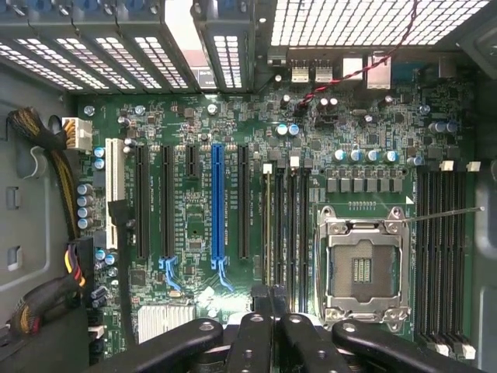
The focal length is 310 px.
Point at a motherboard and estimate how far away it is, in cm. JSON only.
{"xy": [230, 182], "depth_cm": 25.2}
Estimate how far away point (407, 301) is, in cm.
25.0
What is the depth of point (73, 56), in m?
0.176
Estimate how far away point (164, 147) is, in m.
0.241
